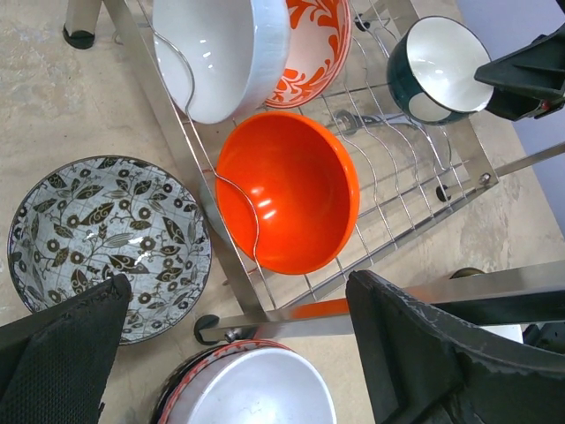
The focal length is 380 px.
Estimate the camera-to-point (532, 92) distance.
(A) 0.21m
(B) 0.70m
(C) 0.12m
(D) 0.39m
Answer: D
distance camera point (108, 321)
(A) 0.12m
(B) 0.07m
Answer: A
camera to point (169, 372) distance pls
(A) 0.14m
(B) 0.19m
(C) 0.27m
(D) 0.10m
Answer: C
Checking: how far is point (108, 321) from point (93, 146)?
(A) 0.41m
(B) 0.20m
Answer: B
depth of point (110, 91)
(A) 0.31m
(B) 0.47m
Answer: A
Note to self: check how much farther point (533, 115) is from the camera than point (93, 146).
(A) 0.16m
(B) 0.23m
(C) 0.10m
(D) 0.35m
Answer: A
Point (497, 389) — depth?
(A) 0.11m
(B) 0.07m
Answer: B
